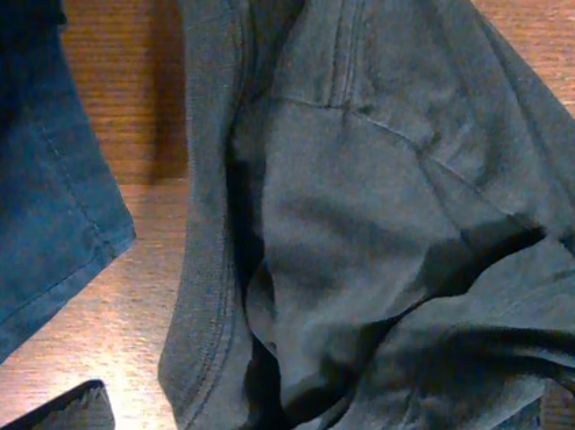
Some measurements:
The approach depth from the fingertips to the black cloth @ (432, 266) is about 8.4 centimeters.
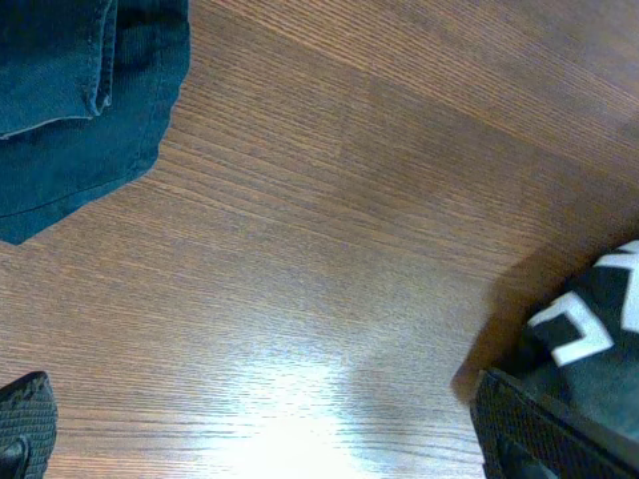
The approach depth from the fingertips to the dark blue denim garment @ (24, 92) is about 5.7 centimeters.
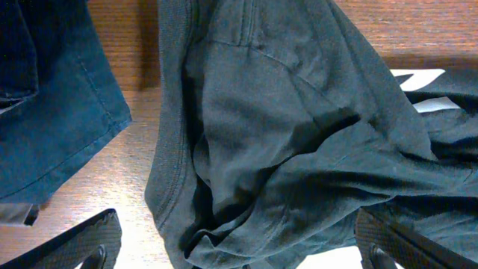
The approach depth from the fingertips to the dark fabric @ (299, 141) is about 8.0 centimeters.
